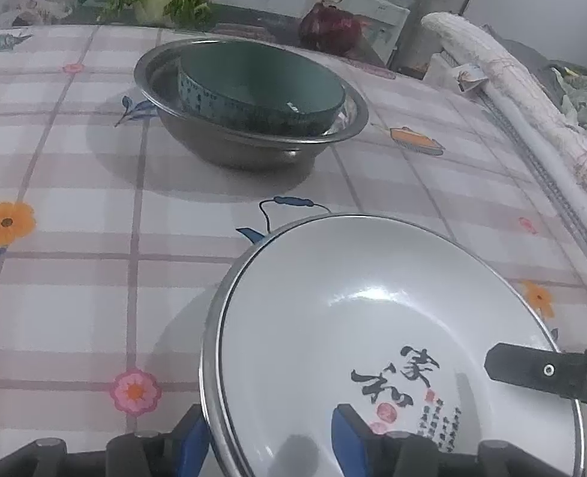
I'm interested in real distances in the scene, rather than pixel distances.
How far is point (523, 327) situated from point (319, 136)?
0.162 metres

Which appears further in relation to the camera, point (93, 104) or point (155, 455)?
point (93, 104)

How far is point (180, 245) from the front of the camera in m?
0.240

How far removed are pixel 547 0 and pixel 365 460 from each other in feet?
8.513

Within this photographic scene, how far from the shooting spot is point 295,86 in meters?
0.324

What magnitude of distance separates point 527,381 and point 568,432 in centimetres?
3.7

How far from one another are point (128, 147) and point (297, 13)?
77.12 inches

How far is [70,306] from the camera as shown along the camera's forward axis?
0.193m

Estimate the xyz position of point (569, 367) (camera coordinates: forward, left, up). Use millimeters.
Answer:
(153, -114, -48)

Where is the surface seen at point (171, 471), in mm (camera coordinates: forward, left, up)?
(88, 27, -52)

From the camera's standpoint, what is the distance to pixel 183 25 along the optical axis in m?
0.598

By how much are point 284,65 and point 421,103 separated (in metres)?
0.243

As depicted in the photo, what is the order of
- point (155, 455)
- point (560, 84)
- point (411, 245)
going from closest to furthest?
point (155, 455)
point (411, 245)
point (560, 84)

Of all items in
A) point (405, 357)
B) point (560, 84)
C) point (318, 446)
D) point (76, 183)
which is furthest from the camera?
point (560, 84)

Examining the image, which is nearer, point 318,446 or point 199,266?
point 318,446

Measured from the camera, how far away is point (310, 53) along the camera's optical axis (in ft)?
1.742

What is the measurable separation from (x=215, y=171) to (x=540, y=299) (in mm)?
259

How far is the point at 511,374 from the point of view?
181mm

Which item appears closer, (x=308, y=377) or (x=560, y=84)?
(x=308, y=377)

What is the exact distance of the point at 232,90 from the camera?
29.9cm

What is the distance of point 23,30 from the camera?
16.13 inches

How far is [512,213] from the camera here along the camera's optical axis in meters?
0.389

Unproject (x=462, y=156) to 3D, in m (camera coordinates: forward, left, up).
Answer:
(0.440, -0.175, 0.089)
